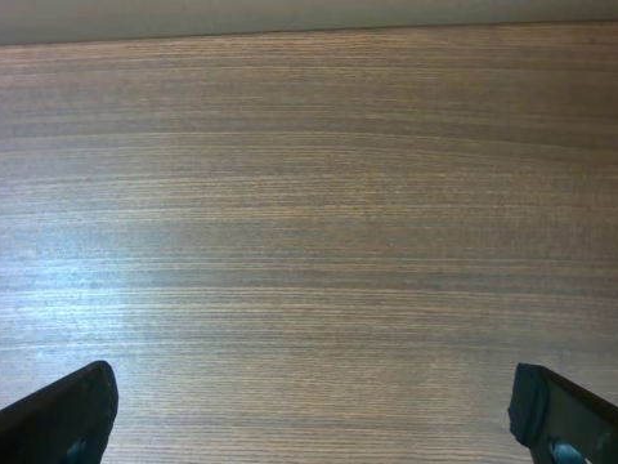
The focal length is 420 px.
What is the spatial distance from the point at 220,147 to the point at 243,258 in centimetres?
9.9

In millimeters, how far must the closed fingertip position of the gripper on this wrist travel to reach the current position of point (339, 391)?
225

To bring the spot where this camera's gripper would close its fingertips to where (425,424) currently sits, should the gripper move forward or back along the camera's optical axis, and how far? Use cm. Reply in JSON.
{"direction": "forward", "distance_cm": 19.9}

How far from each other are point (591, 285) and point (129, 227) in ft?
1.205

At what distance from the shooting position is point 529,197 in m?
0.330

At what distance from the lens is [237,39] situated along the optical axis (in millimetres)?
385

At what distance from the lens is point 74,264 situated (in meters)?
0.342

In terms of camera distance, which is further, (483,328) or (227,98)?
(227,98)

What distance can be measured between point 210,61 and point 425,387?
1.081 ft

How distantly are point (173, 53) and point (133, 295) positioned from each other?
22.2cm

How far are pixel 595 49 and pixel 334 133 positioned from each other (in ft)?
0.803

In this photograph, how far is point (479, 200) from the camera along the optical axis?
332 millimetres

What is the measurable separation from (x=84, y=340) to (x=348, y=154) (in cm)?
25.6

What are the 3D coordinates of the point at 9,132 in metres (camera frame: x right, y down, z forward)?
(-0.267, -0.089, 0.377)

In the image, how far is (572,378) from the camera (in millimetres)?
295

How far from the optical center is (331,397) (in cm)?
30.3

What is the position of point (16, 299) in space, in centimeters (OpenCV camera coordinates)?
(-23.4, 5.4, 33.8)

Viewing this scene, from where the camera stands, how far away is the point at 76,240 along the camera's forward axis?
34.7 cm

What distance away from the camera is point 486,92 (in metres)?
0.356

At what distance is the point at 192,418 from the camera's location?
30.6 cm

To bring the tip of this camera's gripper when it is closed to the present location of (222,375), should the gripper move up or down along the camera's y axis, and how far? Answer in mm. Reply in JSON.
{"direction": "down", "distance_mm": 72}

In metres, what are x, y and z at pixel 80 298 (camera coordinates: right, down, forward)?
(-0.181, 0.053, 0.334)

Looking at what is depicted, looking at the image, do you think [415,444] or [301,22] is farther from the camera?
[301,22]

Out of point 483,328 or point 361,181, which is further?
point 361,181

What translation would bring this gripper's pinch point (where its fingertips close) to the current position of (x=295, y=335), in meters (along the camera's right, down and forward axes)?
(-0.012, 0.044, 0.221)

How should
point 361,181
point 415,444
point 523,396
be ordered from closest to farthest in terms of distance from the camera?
1. point 523,396
2. point 415,444
3. point 361,181

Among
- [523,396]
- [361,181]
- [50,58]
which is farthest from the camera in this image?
[50,58]
